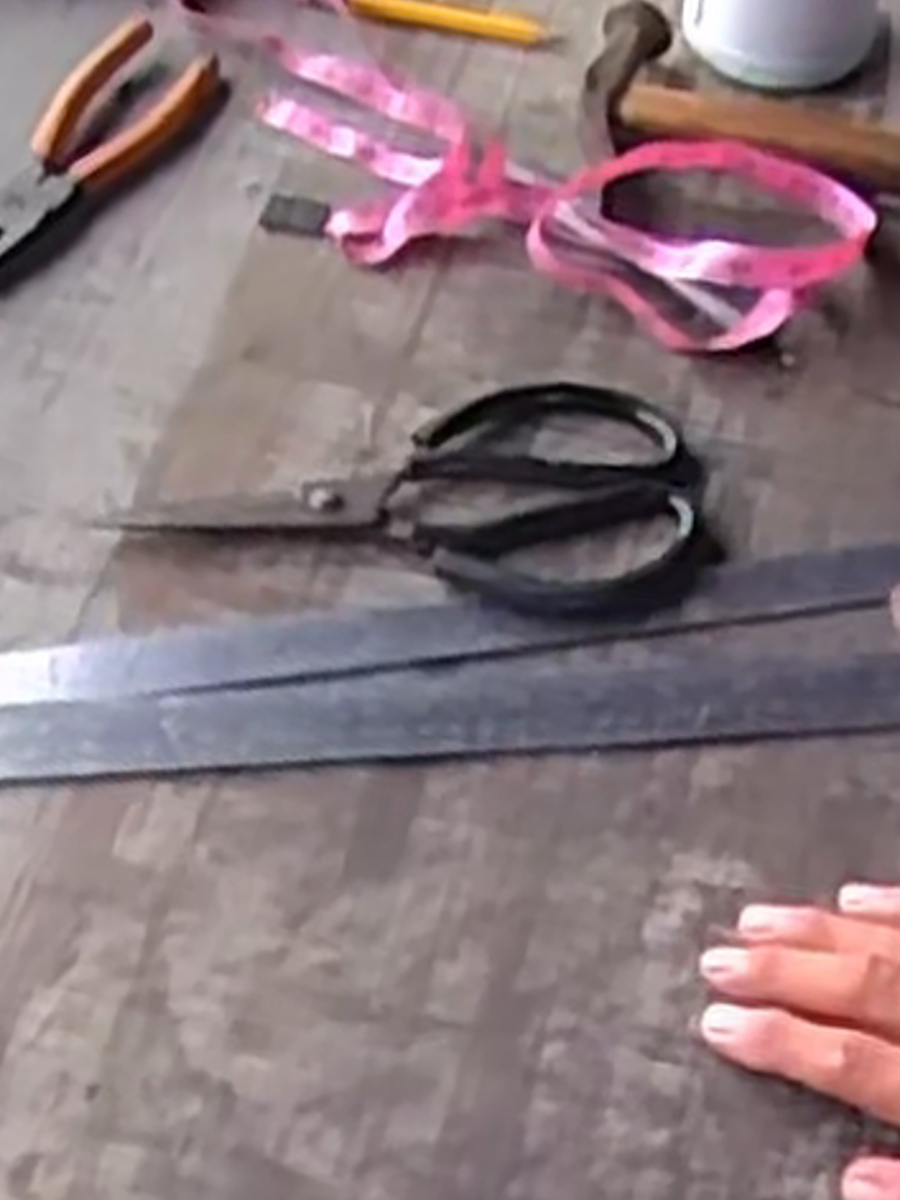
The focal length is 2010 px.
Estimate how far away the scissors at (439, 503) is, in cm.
72.8
